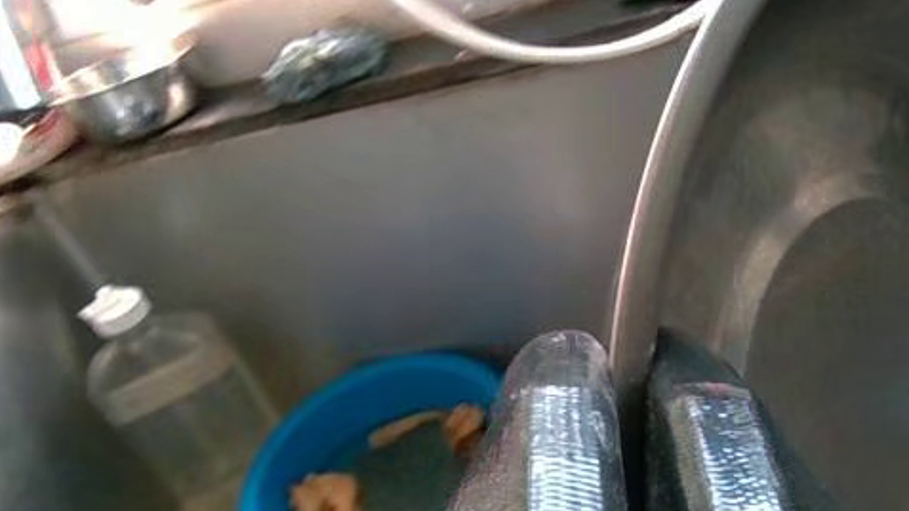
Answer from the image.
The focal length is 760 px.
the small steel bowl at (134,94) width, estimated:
6 cm
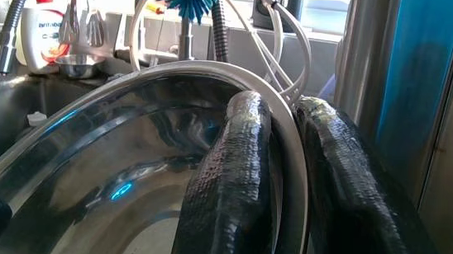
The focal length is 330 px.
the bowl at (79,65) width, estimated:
7 cm
